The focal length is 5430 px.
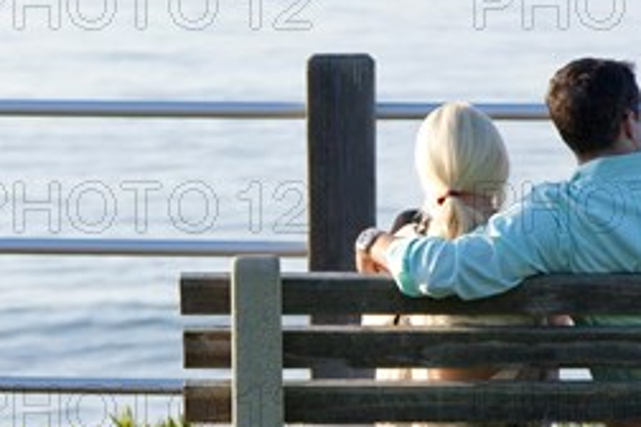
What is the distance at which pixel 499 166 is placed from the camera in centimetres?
1201

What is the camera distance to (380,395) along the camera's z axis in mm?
11448

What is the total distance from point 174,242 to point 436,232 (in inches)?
144

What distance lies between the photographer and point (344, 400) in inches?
452

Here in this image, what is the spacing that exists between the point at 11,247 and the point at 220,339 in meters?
4.09

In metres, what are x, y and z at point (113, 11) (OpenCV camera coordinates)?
(-2.48, -2.42, 65.03)

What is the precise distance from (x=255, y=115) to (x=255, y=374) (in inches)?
154

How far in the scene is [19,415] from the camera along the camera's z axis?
29099 mm

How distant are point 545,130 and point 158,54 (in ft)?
29.4

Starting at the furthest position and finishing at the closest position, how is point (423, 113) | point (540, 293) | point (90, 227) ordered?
point (90, 227), point (423, 113), point (540, 293)

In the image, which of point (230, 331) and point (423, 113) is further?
point (423, 113)

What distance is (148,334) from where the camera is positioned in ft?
115

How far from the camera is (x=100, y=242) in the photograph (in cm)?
1574

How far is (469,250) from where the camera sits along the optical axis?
11.2 m

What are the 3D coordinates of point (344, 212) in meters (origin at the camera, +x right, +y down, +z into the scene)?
(0.07, 0.00, 15.02)

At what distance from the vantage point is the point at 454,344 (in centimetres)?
1133

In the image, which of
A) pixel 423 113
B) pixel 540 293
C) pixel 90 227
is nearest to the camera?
pixel 540 293

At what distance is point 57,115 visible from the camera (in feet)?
52.3

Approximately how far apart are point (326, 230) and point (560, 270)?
11.8 feet

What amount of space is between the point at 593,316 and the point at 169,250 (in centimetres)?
430

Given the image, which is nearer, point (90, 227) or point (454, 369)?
point (454, 369)

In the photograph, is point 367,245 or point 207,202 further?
point 207,202

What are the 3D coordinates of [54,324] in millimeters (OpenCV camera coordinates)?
(-1767, 735, 36062)
